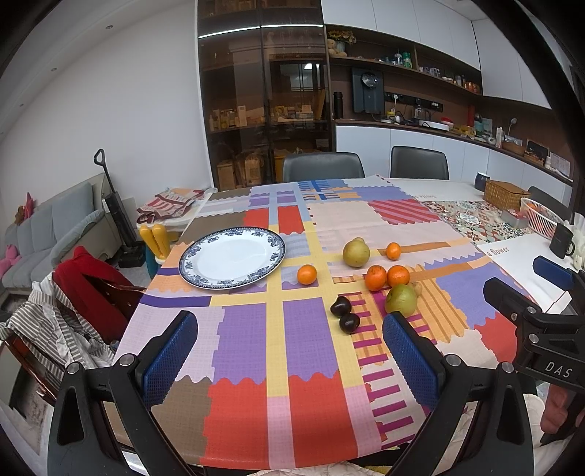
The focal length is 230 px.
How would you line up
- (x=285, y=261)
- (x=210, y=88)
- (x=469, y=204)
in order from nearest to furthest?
(x=285, y=261), (x=469, y=204), (x=210, y=88)

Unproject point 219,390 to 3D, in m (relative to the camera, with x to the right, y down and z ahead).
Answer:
(-0.083, 0.166, 0.218)

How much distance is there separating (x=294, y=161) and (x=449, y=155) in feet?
4.431

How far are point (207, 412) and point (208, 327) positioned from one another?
131mm

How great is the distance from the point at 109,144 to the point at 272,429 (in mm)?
2320

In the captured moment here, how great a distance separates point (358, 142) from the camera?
1289 millimetres

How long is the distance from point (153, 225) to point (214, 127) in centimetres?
76.3

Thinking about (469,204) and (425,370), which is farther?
(469,204)

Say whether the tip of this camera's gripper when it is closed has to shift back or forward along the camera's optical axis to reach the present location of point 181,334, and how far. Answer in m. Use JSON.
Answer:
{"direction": "back", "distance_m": 0.042}

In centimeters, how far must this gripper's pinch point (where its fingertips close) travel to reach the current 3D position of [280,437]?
16.1

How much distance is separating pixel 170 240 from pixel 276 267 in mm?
1329

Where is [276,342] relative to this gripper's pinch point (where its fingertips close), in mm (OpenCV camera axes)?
(-17, 87, 147)

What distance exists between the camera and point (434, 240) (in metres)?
0.455

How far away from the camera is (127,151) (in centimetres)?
146.1

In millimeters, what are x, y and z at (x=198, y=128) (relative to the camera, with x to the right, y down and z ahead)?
(-725, -954, 1496)

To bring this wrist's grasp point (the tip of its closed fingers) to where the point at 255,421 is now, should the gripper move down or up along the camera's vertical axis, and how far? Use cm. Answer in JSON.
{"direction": "down", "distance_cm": 14.8}

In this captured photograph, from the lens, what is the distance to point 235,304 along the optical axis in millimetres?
340

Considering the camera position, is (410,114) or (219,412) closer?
(219,412)

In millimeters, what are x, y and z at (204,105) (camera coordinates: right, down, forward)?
(-557, -934, 1172)

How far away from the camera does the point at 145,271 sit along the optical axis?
65.42 inches

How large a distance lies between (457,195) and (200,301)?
984 mm

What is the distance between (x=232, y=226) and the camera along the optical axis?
0.581 m

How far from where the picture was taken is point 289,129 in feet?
4.743

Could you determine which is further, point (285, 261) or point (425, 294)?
point (285, 261)

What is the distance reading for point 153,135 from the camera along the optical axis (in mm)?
1444

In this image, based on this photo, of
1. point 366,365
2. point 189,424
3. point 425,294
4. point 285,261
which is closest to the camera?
point 189,424

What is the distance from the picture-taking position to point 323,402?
202 mm
